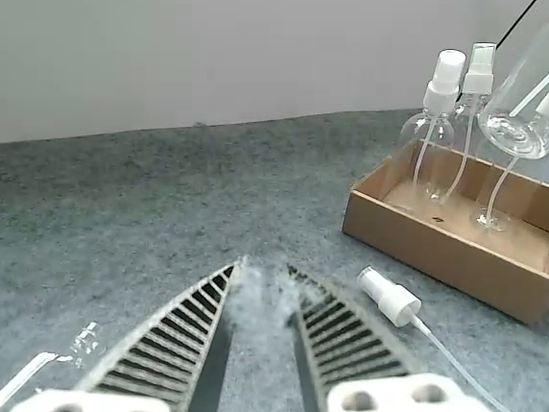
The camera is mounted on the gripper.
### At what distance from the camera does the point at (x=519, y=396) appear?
25.6 cm.

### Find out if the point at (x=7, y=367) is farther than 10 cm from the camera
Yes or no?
Yes.

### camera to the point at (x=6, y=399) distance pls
21.4 cm.

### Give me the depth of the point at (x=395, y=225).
32.9 cm.

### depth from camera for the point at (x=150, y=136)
46.1 cm.

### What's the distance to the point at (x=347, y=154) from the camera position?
48.9 cm.

